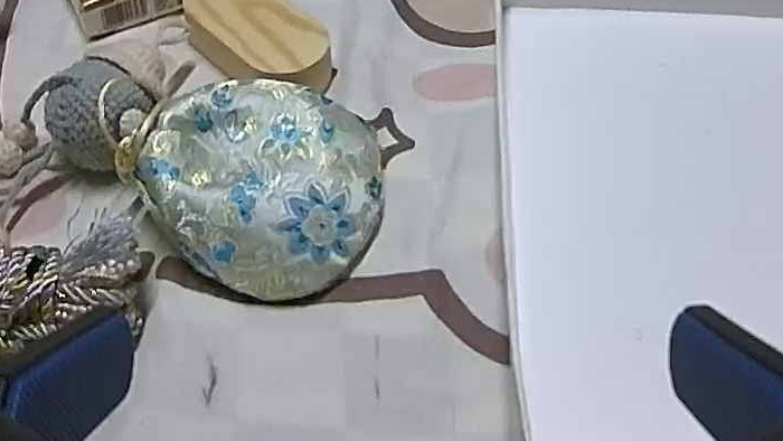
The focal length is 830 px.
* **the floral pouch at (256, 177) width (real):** 9.5 centimetres
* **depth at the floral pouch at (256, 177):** 30.8 centimetres
